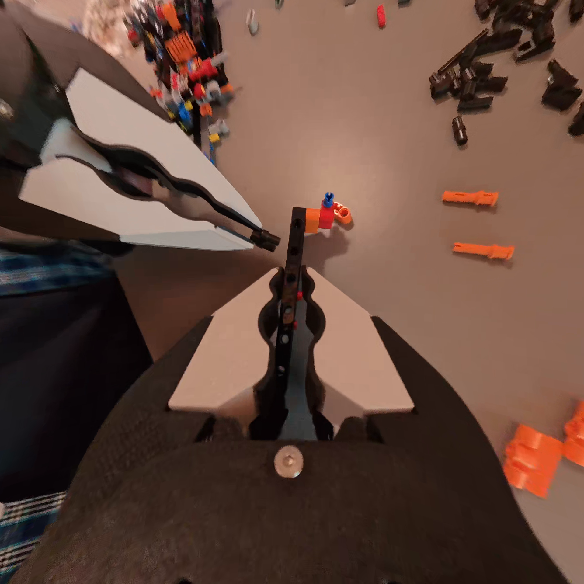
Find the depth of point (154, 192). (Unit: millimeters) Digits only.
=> 240
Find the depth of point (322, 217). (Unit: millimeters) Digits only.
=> 141
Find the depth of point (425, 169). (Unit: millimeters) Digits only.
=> 147
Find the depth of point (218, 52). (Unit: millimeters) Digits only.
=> 232
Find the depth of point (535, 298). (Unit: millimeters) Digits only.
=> 116
